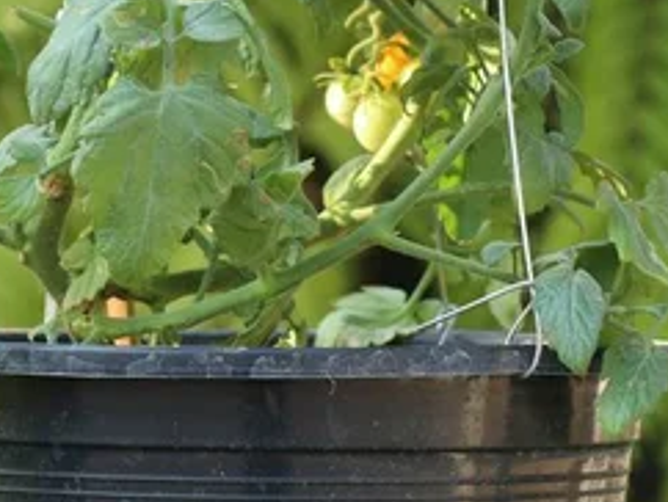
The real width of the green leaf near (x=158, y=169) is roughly 6.6 centimetres.
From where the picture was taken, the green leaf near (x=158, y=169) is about 103.8 centimetres away.
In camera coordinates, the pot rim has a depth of 105.9 centimetres.
